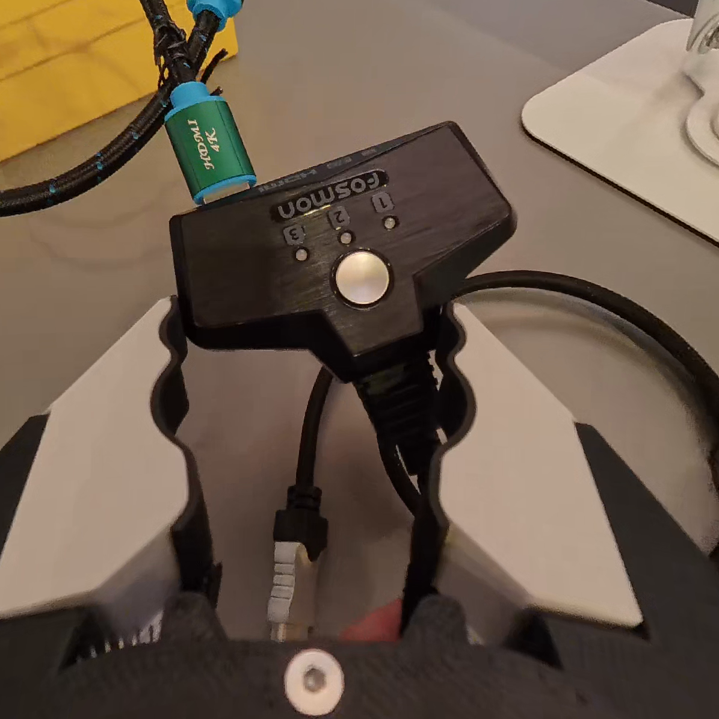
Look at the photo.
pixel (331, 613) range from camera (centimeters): 18
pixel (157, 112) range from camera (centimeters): 14
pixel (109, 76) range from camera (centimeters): 33
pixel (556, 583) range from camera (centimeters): 7
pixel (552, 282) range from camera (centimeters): 23
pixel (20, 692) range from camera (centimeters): 5
